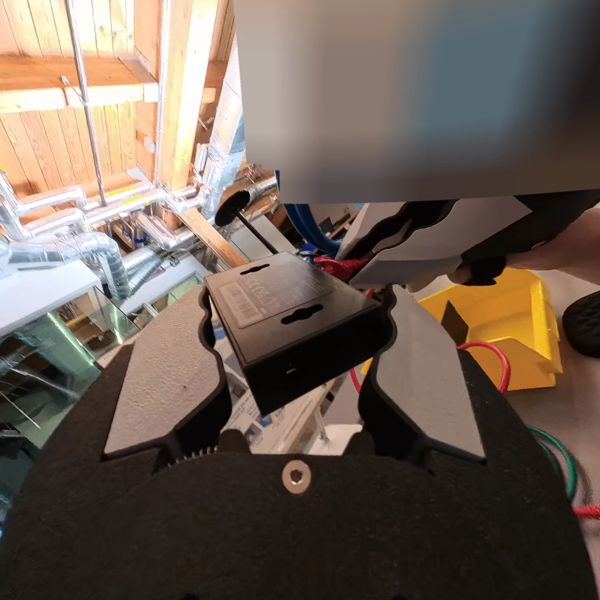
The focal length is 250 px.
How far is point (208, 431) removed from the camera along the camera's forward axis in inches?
2.73

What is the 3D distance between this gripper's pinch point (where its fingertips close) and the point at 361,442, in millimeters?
96

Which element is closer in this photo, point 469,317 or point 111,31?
point 469,317

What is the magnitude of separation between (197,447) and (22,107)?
2.795m

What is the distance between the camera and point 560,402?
0.315 metres

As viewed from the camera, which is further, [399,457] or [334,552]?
[399,457]

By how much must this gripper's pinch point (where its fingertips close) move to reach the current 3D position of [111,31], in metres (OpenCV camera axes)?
(-1.478, -2.096, 1.830)

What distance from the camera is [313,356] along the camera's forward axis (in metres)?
0.086

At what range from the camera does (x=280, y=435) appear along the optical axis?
0.456 metres

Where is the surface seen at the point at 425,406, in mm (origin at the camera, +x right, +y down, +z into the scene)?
(34, 28, 67)

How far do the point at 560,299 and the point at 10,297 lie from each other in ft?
11.006

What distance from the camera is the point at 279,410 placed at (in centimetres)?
48.6

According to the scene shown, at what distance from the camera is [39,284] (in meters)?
2.253

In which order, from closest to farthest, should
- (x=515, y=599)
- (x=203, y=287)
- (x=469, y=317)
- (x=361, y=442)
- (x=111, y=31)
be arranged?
(x=515, y=599) → (x=361, y=442) → (x=203, y=287) → (x=469, y=317) → (x=111, y=31)

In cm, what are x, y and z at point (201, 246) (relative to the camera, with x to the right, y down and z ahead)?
(-182.2, -99.6, 465.2)

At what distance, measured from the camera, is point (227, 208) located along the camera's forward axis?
6.951 ft

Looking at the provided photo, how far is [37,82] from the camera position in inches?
67.22

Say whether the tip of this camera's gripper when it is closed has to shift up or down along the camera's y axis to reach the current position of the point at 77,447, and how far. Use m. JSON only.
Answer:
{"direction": "down", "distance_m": 0.042}

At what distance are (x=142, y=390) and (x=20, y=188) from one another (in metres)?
3.624

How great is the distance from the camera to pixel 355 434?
60mm

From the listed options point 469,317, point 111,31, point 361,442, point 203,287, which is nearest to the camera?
point 361,442

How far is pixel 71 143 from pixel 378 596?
3.555 metres

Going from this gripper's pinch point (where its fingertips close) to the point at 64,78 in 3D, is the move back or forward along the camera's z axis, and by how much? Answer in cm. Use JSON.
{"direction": "forward", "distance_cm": 163.3}

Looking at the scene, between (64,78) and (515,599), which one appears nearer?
(515,599)

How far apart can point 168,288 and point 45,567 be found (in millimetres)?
4534

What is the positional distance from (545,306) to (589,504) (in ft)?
0.851

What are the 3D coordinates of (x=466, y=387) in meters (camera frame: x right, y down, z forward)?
(0.048, 0.025, 0.072)
